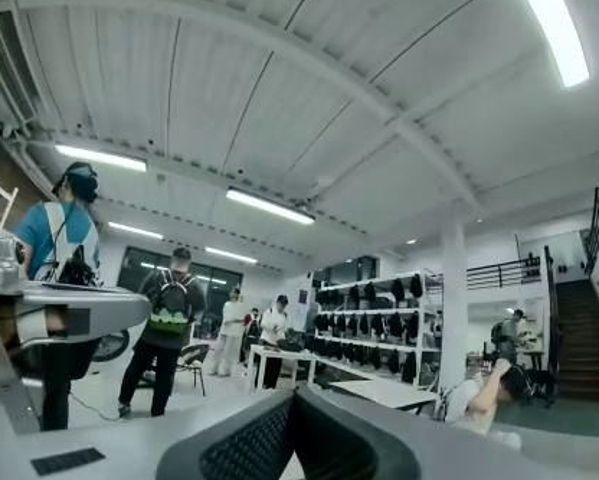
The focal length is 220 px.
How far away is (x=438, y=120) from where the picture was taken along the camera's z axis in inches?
65.36

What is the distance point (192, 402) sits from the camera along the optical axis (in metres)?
1.957

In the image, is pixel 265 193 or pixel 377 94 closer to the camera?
pixel 377 94

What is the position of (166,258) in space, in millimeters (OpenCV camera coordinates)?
(-3432, 393, 5085)

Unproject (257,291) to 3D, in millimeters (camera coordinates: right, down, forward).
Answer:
(-1142, 1371, 5626)

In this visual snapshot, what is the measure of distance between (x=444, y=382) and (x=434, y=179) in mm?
2317

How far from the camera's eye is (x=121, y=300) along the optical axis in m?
0.140

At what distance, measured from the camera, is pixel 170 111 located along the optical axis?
1.907 meters

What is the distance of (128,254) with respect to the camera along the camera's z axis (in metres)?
4.708

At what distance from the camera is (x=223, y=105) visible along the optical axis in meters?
1.866

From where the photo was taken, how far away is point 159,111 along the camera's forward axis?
188.7 centimetres

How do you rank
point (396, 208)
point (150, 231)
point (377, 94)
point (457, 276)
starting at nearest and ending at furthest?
point (377, 94) → point (457, 276) → point (396, 208) → point (150, 231)

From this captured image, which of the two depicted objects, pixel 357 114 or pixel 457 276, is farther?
pixel 457 276

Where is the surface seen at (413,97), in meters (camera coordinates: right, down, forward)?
(0.909, -1.180, 1.541)

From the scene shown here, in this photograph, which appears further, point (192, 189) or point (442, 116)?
point (192, 189)

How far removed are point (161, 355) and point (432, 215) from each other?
3.659 metres

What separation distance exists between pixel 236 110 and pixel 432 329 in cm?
305.3

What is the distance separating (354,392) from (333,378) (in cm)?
236.5

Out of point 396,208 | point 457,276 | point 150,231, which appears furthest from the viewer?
point 150,231

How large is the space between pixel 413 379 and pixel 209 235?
4.453 meters

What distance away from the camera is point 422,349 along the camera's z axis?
1.829m

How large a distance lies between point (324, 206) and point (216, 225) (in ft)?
7.633

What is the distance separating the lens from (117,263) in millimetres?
4572
